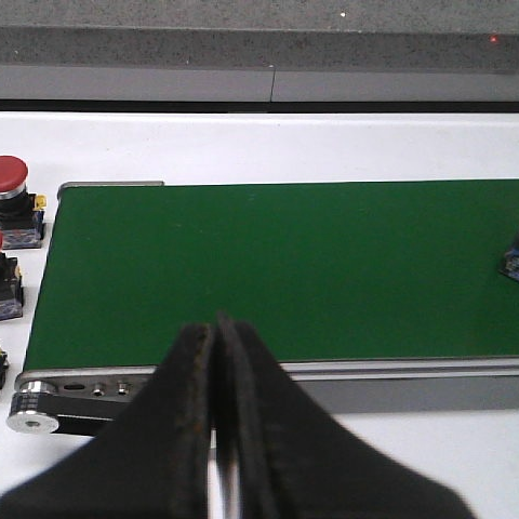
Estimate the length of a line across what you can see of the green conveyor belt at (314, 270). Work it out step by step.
True span ≈ 29.8 cm
Edges: (43, 278), (498, 265)
Span in the image = √((498 − 43)² + (278 − 265)²) = 455 px
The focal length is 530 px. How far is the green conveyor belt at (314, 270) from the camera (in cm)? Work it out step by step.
Distance = focal length × true span ÷ span in the image = 530 × 29.8 ÷ 455 = 34.7 cm
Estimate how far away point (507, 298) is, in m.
0.34
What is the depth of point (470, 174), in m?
0.52
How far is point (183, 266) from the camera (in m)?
0.35
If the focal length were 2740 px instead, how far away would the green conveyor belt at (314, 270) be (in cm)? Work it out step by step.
Distance = focal length × true span ÷ span in the image = 2740 × 29.8 ÷ 455 = 179.5 cm
